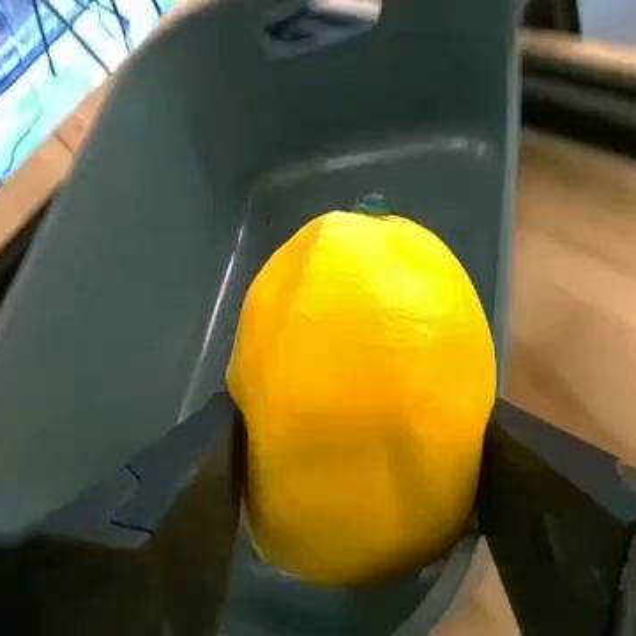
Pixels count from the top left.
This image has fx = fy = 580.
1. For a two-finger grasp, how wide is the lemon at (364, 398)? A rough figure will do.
Probably around 4 cm.
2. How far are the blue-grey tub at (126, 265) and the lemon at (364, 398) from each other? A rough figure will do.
About 15 cm.
